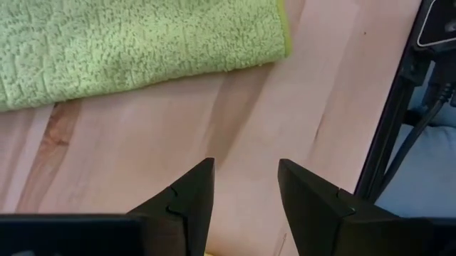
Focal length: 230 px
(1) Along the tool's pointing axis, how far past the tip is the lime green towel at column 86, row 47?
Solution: about 0.046 m
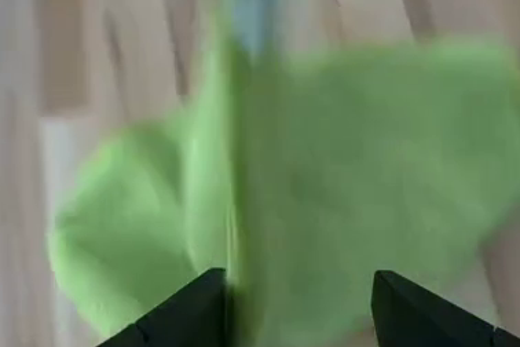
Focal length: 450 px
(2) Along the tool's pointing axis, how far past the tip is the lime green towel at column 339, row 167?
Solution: about 0.111 m
